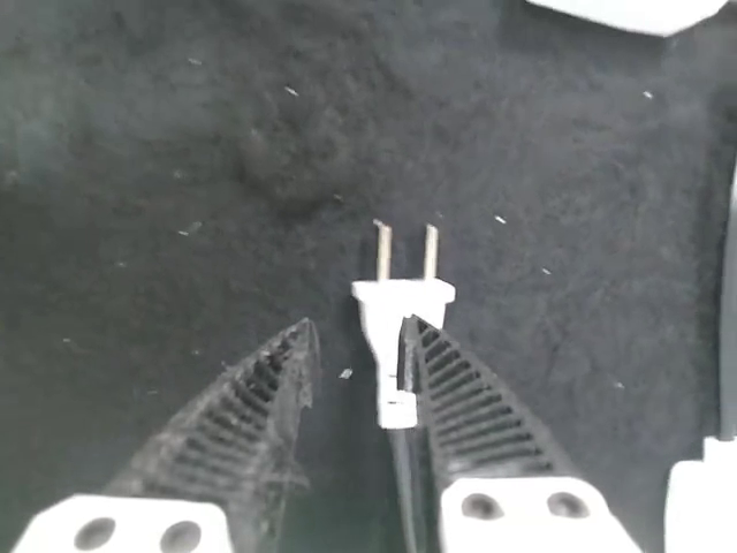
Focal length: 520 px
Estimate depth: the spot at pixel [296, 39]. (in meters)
0.135m
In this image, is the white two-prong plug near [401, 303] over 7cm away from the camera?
yep
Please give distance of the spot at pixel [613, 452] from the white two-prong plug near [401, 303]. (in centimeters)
7.8cm
